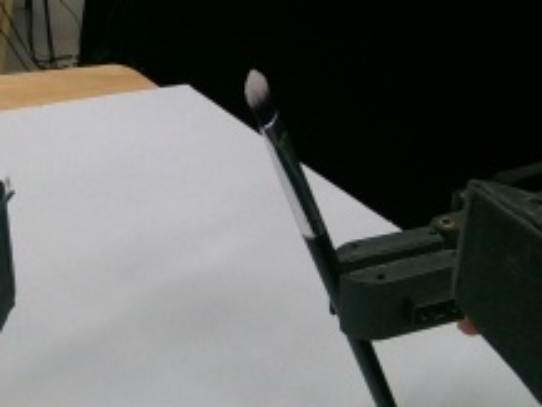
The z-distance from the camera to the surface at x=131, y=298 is 0.321 m.
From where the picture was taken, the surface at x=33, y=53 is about 1.714 m away.
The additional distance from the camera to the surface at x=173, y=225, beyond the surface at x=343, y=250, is 0.205 m.
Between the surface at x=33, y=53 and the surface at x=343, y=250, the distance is 1.812 m.
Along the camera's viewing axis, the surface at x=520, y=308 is 0.087 m out.
